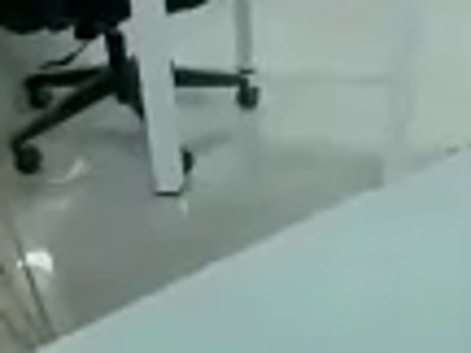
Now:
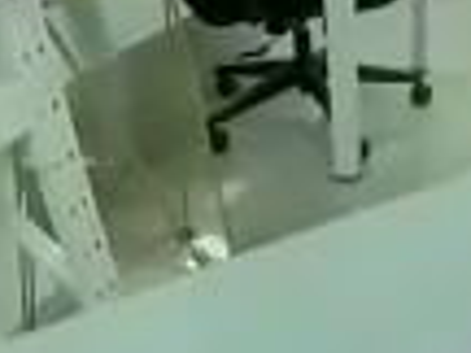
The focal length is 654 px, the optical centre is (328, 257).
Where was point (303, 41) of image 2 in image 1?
[116, 46]
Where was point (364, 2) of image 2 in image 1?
[175, 1]
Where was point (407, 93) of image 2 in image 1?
[233, 96]
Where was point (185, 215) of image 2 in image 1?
out of view
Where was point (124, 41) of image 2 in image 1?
out of view
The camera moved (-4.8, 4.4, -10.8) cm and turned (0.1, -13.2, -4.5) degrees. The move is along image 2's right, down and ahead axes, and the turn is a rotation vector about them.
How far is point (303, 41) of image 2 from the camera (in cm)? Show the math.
Same point in image 1: (116, 46)
Lens distortion: too large to triangulate
Depth by eye ≈ 178.5 cm
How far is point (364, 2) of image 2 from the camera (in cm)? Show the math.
Same point in image 1: (175, 1)
Lens distortion: too large to triangulate
Depth by eye ≈ 150.7 cm
